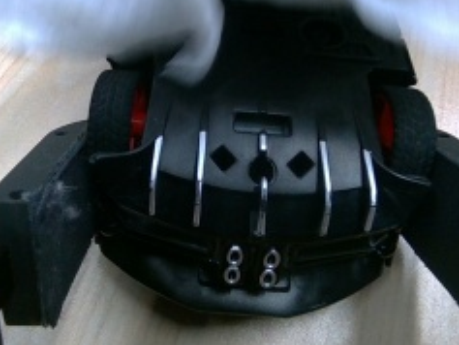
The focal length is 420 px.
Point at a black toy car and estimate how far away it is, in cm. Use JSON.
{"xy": [262, 183], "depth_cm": 7.0}
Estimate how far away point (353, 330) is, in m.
0.095
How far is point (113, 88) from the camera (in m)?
0.081
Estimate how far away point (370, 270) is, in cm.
8.2
